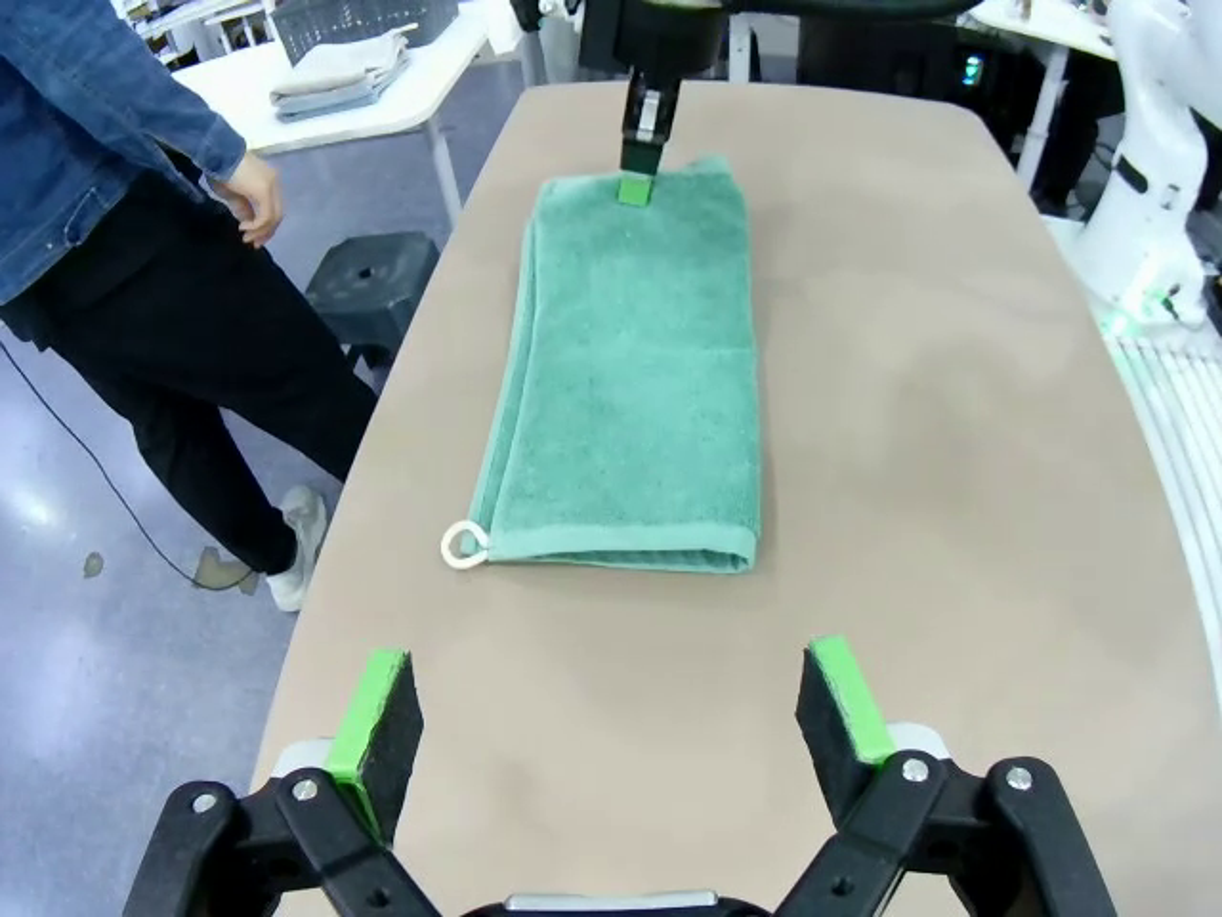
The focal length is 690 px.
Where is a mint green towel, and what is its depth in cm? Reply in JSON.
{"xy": [621, 459], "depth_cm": 43.6}
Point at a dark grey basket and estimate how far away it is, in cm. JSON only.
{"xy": [294, 27], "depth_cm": 94.0}
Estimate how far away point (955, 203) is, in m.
0.608
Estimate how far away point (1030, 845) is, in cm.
7.1
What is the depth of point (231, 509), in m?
1.102
